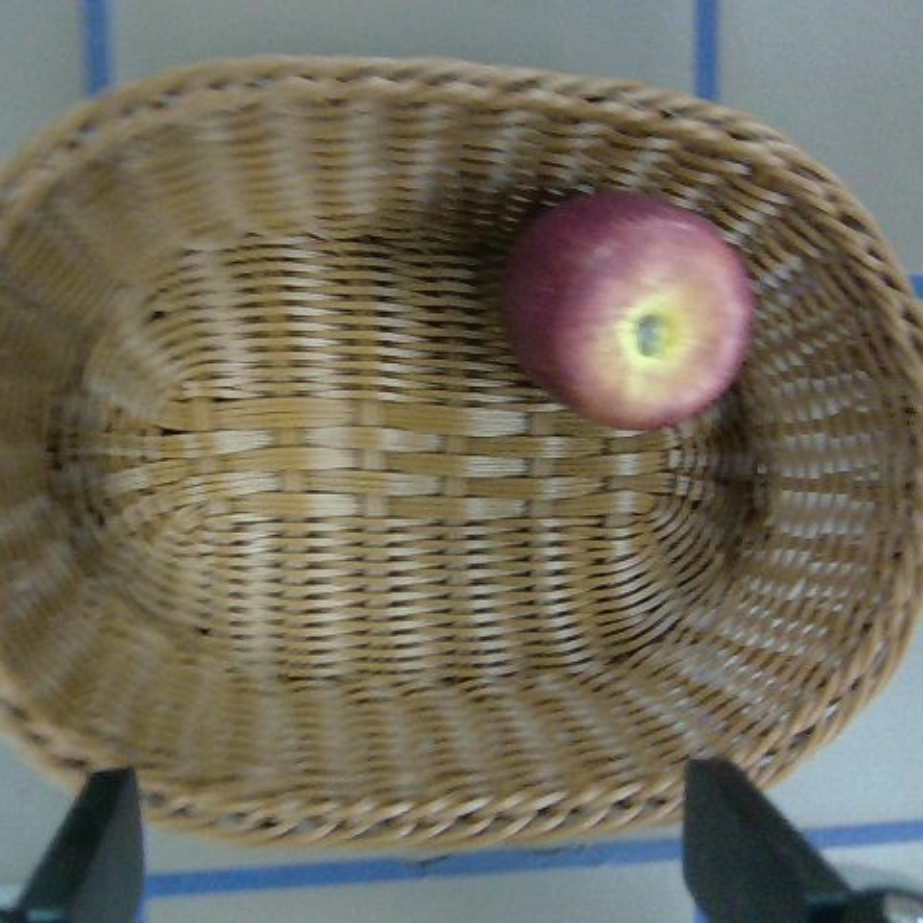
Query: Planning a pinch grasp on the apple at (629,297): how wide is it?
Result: Approx. 8.0 cm.
